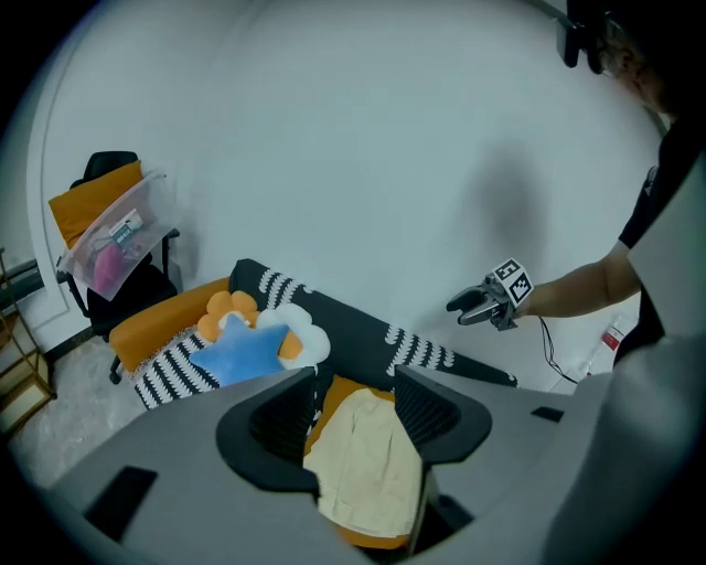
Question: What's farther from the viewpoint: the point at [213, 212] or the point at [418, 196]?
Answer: The point at [213, 212]

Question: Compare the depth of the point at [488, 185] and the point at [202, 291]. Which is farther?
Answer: The point at [202, 291]

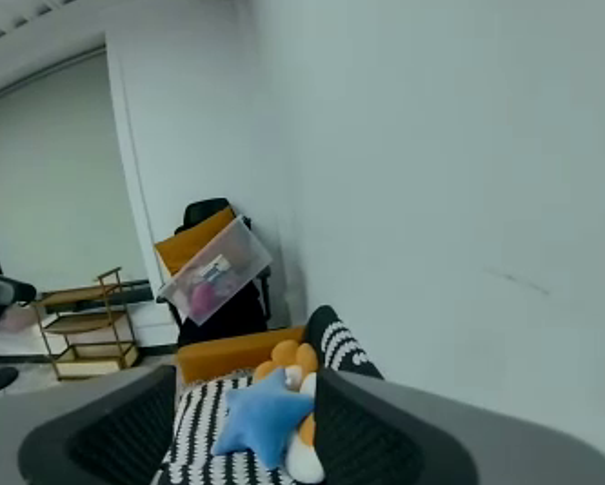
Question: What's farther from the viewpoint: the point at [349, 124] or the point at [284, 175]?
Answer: The point at [284, 175]

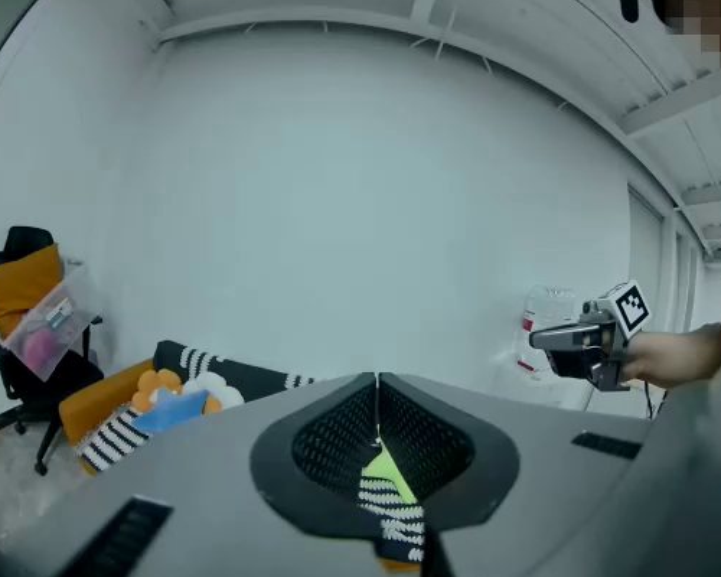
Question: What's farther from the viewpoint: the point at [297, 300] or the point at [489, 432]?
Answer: The point at [297, 300]

